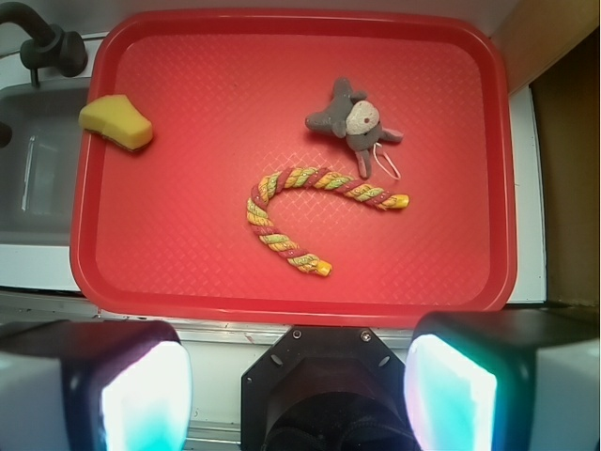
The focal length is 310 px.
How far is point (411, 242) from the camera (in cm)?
31.6
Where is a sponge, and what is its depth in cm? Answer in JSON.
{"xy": [117, 123], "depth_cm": 30.9}
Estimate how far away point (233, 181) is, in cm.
32.6
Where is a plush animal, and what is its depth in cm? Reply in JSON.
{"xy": [352, 121], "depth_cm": 30.5}
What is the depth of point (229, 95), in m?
0.334
